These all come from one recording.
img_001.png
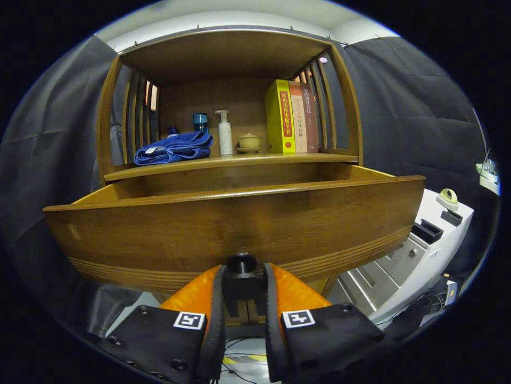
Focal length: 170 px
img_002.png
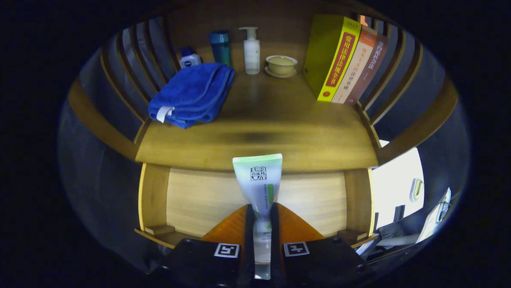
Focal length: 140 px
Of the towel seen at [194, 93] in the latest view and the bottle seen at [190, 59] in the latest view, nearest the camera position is the towel.
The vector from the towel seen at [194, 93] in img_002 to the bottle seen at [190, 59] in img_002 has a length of 18.4 centimetres.
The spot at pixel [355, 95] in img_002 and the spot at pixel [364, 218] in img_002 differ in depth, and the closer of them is the spot at pixel [364, 218] in img_002.
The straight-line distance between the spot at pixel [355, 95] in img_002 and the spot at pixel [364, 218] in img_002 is 32.9 centimetres.
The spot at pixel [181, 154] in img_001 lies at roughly 37.6 centimetres from the camera.
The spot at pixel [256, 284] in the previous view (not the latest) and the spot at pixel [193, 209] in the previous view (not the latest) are 8.1 centimetres apart.
